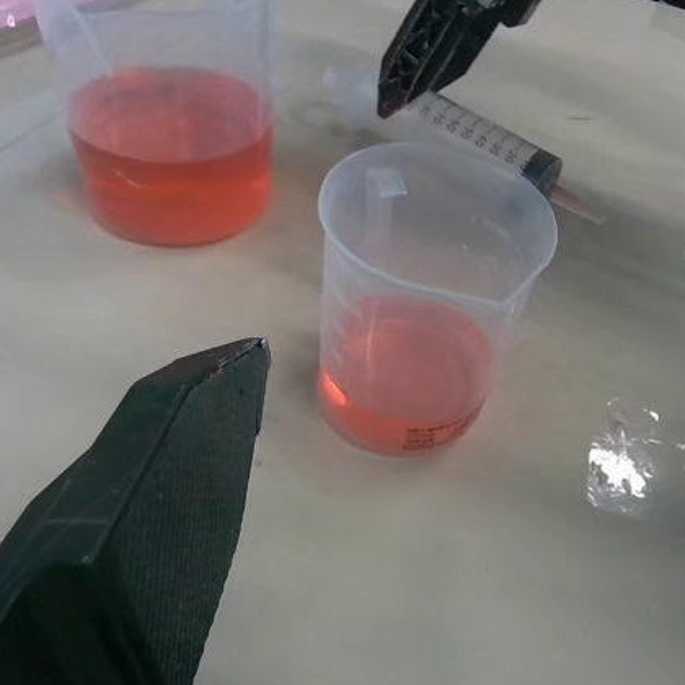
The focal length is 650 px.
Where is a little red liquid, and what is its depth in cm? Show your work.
Location: (159, 150)
Opposite edges: (79, 157), (269, 157)
Size in pixels = 269 - 79 = 190 px
Actual size ≈ 7.4 cm
Distance = focal length × actual size / size in pixels = 650 × 7.4 / 190 = 25.3 cm
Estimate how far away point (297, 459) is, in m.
0.212
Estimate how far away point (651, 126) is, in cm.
43.1
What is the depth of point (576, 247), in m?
0.324
